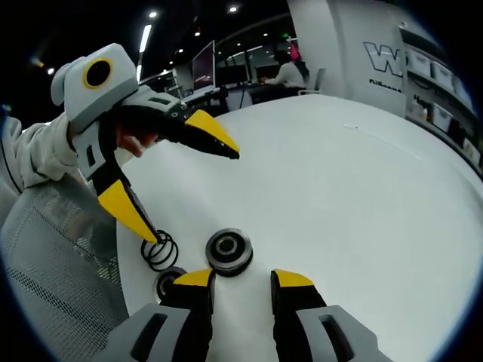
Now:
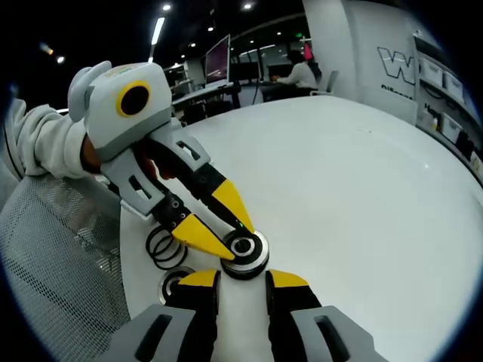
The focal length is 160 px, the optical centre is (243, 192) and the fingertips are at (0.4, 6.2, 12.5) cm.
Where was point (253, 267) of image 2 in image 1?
[237, 264]
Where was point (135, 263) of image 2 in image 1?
[131, 267]
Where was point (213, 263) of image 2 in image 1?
[203, 263]
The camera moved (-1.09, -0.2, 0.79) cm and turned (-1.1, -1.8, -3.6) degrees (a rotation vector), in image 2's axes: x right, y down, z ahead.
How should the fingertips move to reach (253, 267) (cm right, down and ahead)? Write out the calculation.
Match in image 1: (237, 264)
Lens distortion: too large to triangulate
Depth ≈ 11.1 cm
Right of the camera ≈ 0.8 cm
Down from the camera ≈ 5.7 cm
From the fingertips = (right, down, depth) - fingertips = (0.8, 5.7, 11.1) - (0.4, 6.2, 12.5) = (0.4, -0.5, -1.4) cm
Between the fingers? yes
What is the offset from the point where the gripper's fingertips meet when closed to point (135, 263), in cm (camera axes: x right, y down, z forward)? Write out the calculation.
Match in image 1: (131, 267)
Lens distortion: too large to triangulate
Depth ≈ 13.8 cm
Right of the camera ≈ -12.3 cm
Down from the camera ≈ 8.1 cm
From the fingertips = (right, down, depth) - fingertips = (-12.3, 8.1, 13.8) - (0.4, 6.2, 12.5) = (-12.7, 1.9, 1.3) cm
Between the fingers? no
